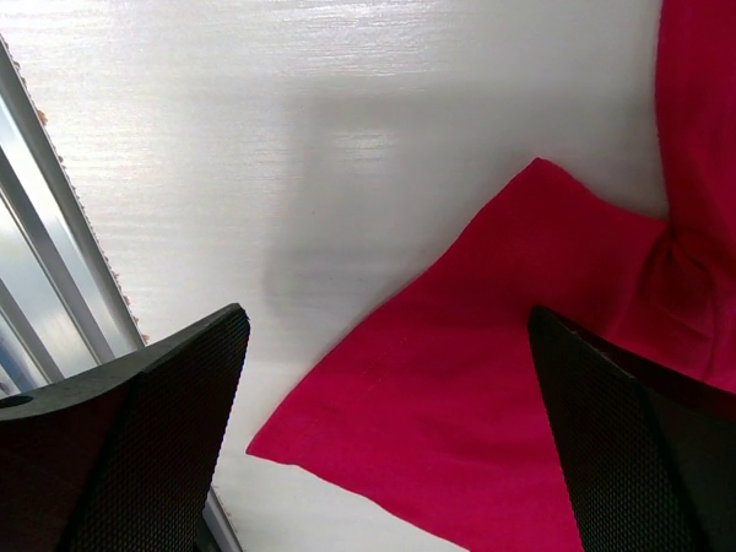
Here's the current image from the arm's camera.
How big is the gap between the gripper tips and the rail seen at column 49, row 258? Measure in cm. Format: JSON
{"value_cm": 12.0}

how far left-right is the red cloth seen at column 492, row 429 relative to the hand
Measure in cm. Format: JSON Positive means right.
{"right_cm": 4.0}

